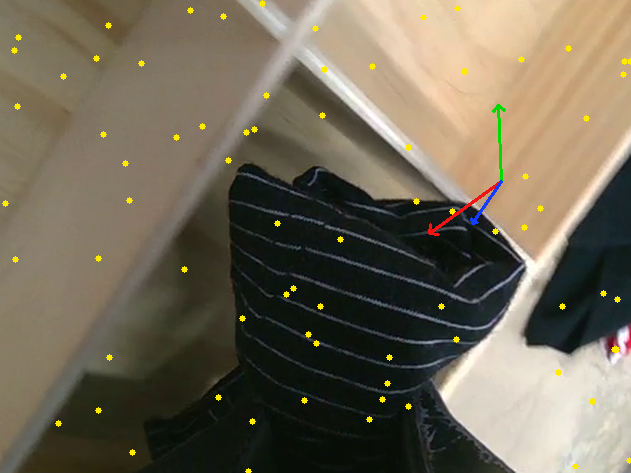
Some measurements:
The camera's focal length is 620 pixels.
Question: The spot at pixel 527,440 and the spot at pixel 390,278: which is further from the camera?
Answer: The spot at pixel 527,440

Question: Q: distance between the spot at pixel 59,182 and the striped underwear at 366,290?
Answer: 64 mm

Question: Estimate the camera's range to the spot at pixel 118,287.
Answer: 101 mm

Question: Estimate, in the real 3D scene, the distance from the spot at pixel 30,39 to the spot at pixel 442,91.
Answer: 110 mm

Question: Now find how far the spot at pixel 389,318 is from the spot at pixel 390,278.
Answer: 7 mm

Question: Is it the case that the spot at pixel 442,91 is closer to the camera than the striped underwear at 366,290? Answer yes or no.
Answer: No

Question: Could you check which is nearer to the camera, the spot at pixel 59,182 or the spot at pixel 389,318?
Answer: The spot at pixel 389,318

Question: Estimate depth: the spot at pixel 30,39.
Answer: 121 mm

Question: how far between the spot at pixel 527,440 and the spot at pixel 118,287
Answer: 339 mm

